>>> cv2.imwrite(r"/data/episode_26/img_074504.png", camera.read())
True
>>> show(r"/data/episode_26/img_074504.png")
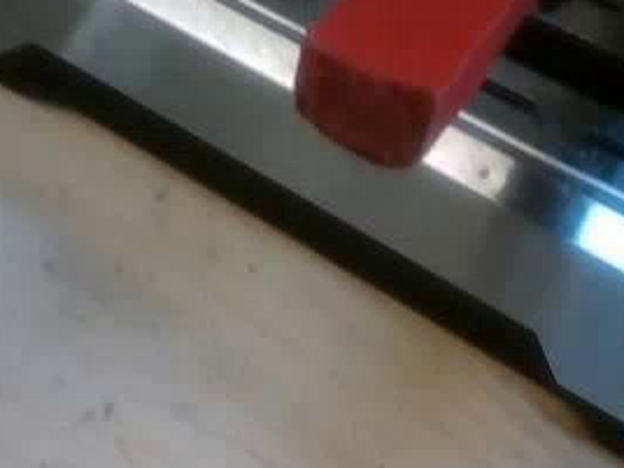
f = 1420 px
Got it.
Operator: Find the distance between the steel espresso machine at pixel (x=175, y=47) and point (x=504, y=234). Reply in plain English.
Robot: Somewhere around 0.091 meters.
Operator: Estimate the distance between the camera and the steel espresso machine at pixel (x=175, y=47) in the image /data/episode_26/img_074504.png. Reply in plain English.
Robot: Depth: 0.345 meters.
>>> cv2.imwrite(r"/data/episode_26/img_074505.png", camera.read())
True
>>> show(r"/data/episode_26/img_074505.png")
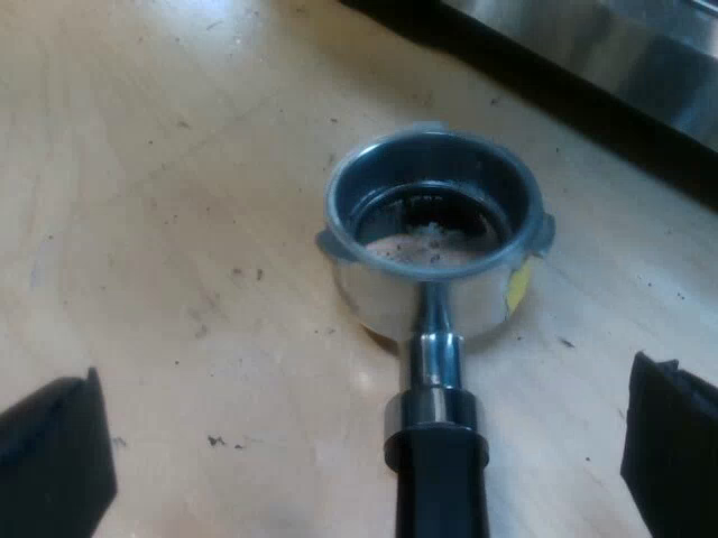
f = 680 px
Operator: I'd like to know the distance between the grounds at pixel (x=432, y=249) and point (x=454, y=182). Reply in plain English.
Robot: About 0.022 meters, straight-line.
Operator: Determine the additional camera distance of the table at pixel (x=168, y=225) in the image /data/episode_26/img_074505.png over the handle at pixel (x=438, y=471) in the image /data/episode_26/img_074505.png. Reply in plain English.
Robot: Estimated 0.076 meters.
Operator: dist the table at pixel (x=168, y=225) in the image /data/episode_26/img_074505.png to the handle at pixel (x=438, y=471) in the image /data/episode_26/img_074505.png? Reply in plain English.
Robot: 0.129 meters or so.
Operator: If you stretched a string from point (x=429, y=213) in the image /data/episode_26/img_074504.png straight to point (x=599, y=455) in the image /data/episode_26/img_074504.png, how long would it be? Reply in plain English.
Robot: I'd say 0.069 meters.
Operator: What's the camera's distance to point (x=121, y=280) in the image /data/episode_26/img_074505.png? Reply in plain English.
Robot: Maybe 0.220 meters.
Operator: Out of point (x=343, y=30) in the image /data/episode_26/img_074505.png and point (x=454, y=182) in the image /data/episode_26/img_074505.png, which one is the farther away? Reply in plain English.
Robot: Point (x=343, y=30) in the image /data/episode_26/img_074505.png, I'd say.
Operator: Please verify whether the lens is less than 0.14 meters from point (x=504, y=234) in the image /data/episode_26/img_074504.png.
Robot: no
